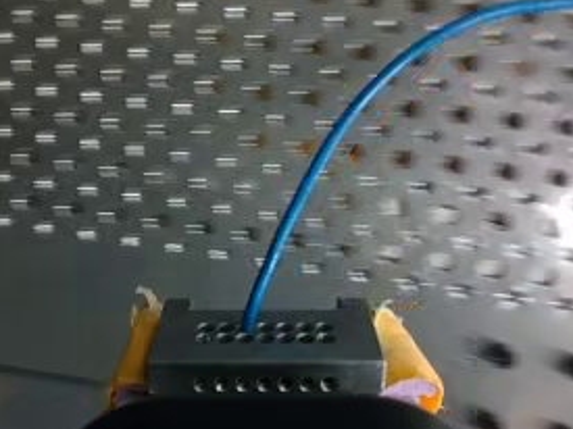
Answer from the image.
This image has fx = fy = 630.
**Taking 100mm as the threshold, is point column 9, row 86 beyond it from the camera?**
Yes.

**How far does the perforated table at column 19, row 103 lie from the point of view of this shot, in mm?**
269mm or so.

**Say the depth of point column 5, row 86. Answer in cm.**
Looks like 26.9cm.

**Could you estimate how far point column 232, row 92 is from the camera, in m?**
Estimated at 0.261m.

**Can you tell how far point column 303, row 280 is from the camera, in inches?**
Its depth is about 10.5in.

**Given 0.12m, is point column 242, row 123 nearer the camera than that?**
No.

